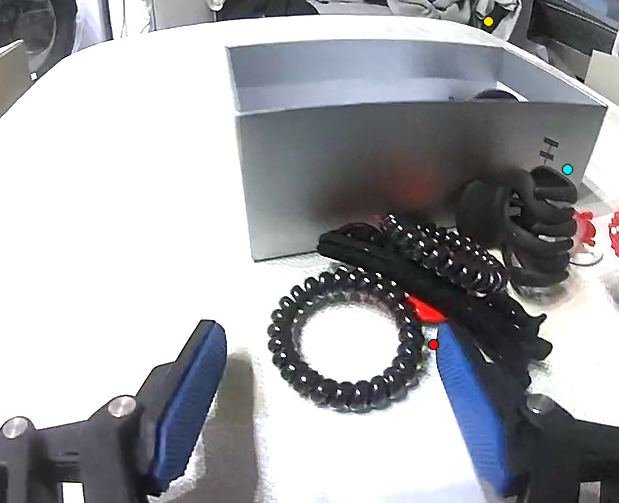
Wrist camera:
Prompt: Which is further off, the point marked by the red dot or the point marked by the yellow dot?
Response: The point marked by the yellow dot is farther.

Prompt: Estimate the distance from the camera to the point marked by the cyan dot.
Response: Estimated at 16.9 cm.

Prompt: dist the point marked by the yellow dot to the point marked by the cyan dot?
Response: Around 131.0 cm, point to point.

